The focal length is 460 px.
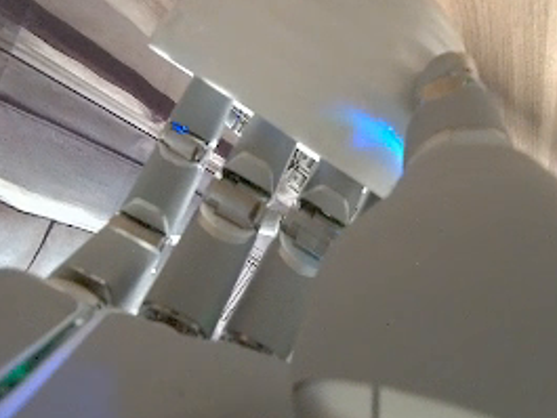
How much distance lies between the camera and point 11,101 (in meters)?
0.605

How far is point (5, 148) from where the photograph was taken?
0.615 metres

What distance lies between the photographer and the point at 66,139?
675 millimetres

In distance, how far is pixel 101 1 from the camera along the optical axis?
0.673m

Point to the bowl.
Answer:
(301, 32)

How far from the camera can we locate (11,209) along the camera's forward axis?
64.9cm

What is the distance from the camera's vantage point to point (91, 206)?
74.0cm

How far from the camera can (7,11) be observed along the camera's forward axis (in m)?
0.588

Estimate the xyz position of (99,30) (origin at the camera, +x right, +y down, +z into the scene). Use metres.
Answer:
(-0.245, -0.228, 0.679)

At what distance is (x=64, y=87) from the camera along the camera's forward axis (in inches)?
25.68
